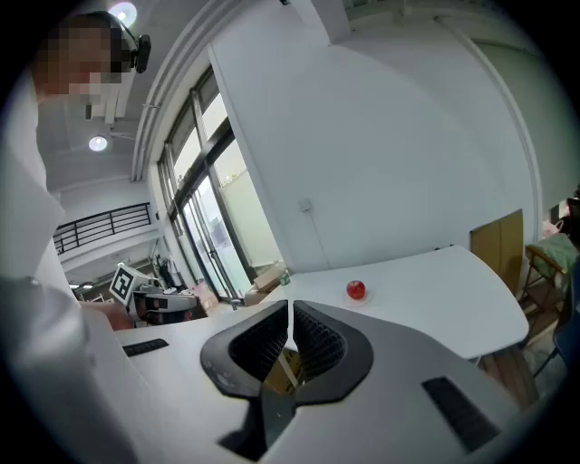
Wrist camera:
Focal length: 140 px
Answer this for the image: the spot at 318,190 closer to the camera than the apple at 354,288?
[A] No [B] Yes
[A]

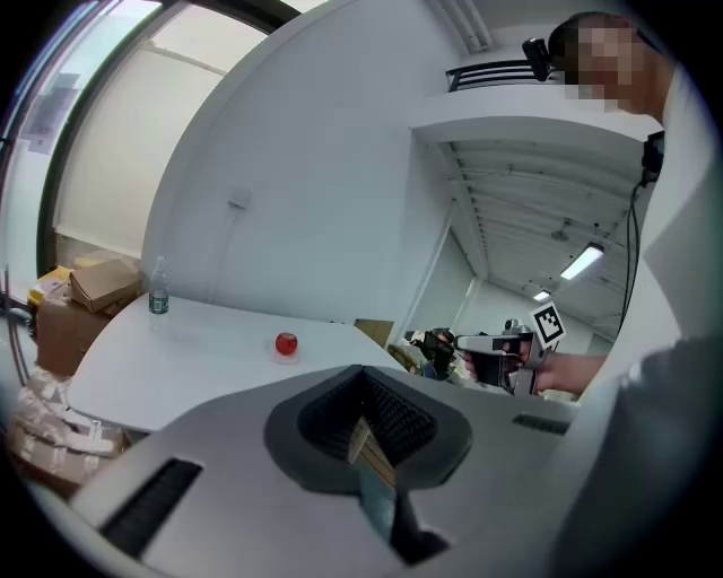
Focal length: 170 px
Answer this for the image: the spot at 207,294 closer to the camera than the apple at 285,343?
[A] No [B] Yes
[A]

